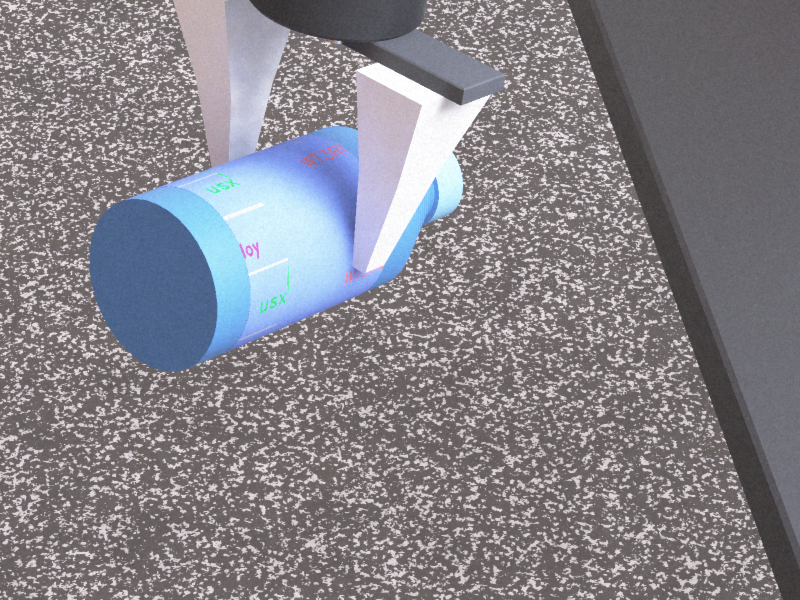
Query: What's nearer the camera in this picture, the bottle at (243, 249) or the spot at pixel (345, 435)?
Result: The nearer one is the bottle at (243, 249).
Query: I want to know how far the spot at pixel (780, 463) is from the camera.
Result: 1.01 m.
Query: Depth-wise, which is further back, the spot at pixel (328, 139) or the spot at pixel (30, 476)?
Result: The spot at pixel (30, 476) is the more distant one.
